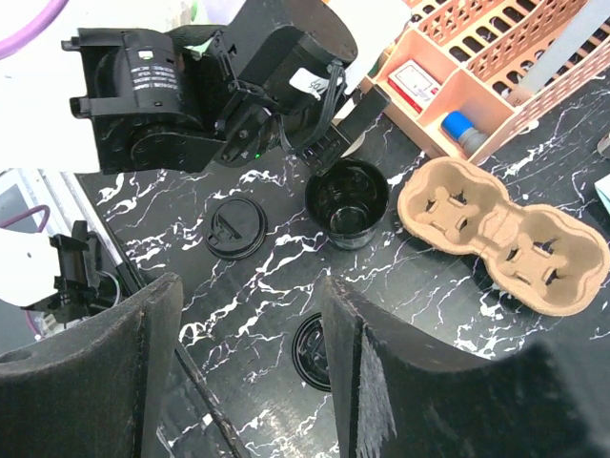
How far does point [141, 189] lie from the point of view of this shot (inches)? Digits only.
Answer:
23.4
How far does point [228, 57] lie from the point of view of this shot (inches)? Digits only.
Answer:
9.8
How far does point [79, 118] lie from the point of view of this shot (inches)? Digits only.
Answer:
8.3
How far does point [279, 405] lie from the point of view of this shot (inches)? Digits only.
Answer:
18.9
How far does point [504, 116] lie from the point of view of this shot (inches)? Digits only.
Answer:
18.7
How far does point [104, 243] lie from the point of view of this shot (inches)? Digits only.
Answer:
22.6
